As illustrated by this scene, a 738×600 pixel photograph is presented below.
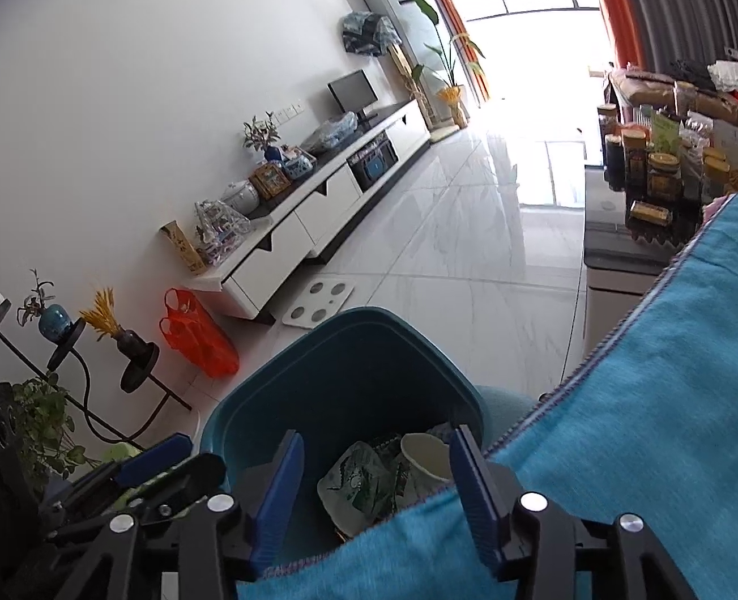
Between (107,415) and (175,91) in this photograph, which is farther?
(175,91)

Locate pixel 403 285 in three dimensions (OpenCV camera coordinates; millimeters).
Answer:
(136, -59, 1374)

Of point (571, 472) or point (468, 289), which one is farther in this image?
point (468, 289)

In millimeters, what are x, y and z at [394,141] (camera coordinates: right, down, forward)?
(159, -1042, 2115)

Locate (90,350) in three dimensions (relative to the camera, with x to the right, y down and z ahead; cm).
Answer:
(-117.9, 15.9, 111.8)

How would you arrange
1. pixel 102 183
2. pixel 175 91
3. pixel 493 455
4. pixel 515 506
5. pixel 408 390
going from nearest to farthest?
pixel 515 506 < pixel 493 455 < pixel 408 390 < pixel 102 183 < pixel 175 91

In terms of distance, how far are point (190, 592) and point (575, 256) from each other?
138.6 centimetres

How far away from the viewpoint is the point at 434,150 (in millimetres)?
2414

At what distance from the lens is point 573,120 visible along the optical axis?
2.10 m

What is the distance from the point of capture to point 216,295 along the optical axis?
4.580 feet

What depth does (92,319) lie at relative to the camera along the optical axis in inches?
40.02

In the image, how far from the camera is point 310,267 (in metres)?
1.77

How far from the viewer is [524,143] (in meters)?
2.04

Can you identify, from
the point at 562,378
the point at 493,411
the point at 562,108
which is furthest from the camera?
the point at 562,108

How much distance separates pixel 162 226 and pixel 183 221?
114 mm

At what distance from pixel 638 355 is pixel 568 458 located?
0.06 m

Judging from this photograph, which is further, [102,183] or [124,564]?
[102,183]

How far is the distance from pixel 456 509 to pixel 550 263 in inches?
49.48

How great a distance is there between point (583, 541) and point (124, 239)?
167.0cm

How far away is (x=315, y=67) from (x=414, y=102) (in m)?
0.78

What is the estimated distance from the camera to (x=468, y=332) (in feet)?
3.52

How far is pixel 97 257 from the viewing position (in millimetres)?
1155

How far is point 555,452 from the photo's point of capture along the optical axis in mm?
104
